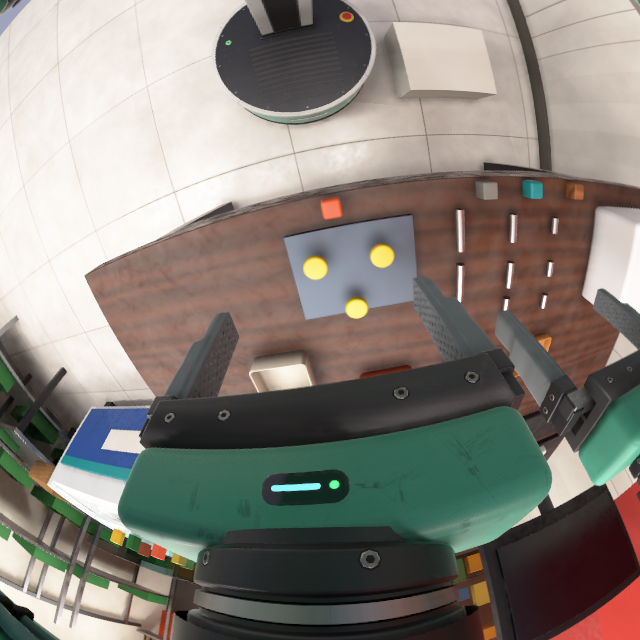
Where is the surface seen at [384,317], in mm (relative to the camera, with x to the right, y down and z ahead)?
(115, -4, 490)

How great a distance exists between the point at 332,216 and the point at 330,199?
0.080 feet

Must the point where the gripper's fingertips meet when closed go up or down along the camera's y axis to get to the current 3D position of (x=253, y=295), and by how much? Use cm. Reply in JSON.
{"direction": "up", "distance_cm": 3.5}

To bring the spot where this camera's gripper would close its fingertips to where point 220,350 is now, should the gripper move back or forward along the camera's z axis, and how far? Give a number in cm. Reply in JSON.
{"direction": "back", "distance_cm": 2.2}

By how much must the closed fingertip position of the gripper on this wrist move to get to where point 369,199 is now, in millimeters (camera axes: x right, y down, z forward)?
(72, -171, 217)

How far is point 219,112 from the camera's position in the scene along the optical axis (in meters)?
0.934

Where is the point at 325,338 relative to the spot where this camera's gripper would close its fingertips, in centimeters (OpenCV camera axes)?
(0.9, 4.1, 34.9)

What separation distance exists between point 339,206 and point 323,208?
0.88 inches

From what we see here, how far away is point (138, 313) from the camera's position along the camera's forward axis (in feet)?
1.585

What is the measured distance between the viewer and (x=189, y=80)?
82.9cm

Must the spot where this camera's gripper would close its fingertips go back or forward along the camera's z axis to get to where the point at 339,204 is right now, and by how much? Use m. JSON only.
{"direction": "forward", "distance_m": 0.196}

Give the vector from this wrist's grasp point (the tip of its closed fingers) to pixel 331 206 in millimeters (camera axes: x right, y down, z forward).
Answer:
(15, -149, 197)

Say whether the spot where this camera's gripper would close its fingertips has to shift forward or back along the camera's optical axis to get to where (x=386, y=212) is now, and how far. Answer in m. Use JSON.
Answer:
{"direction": "forward", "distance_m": 0.227}

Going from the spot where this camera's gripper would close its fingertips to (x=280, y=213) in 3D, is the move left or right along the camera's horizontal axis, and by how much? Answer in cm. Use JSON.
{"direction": "left", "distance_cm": 6.0}

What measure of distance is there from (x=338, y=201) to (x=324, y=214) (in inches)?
1.06

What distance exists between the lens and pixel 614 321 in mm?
140

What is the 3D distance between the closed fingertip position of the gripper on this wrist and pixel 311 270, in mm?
247

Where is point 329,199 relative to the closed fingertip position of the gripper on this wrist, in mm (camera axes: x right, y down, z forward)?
(12, -160, 196)

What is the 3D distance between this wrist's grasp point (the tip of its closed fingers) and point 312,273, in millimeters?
248

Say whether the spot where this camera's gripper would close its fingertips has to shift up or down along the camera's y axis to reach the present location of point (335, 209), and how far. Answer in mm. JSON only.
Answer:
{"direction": "up", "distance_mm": 146}
